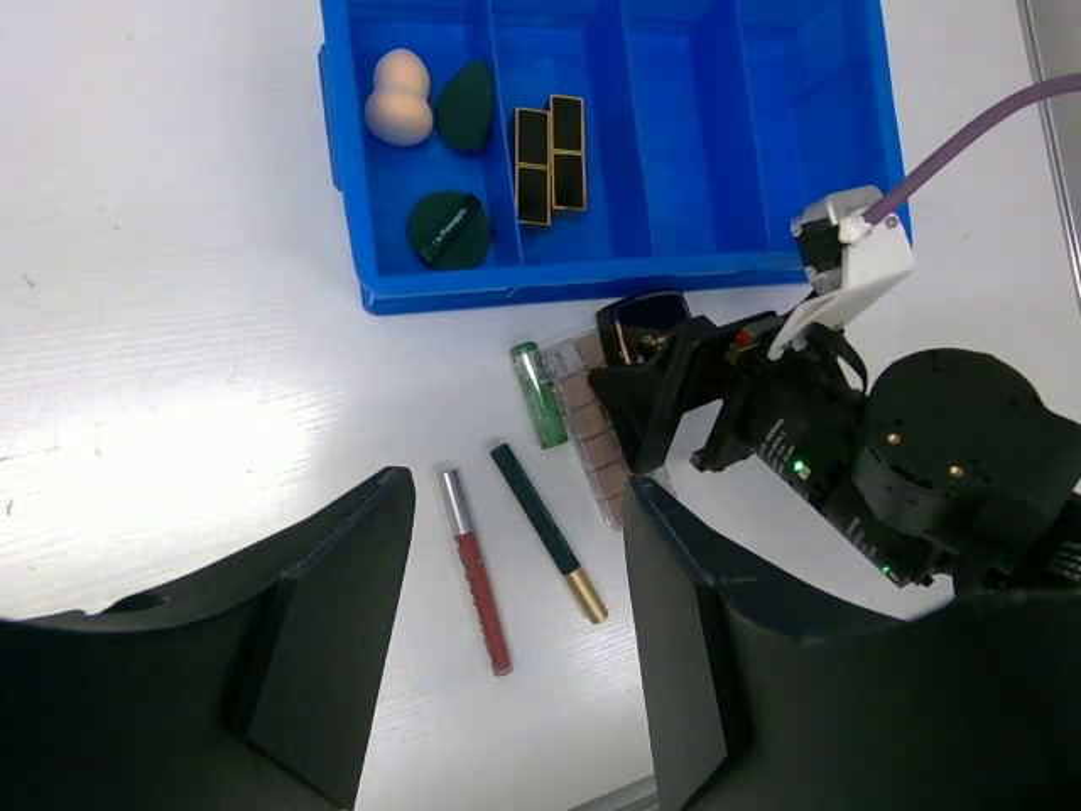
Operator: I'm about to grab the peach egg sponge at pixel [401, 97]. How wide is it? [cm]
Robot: 3.4
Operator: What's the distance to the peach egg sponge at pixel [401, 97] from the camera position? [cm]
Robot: 37.5
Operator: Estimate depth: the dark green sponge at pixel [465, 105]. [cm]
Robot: 39.7
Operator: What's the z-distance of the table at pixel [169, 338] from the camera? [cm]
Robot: 37.2
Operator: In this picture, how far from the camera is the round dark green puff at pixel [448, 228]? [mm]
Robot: 402
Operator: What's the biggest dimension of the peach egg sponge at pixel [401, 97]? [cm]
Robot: 5.4
